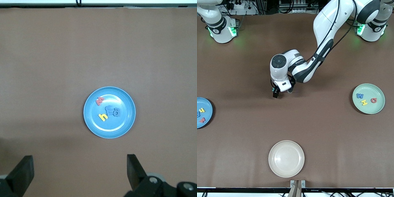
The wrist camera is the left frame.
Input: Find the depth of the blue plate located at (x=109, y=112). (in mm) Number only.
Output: 623
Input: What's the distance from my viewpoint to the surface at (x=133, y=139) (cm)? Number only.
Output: 63.1
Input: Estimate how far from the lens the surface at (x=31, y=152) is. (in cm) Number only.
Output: 60.8
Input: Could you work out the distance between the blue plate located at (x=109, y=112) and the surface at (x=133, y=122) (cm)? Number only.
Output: 9.8
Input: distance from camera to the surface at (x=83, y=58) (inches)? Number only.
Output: 24.6
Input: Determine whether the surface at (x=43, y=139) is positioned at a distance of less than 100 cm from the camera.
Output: yes
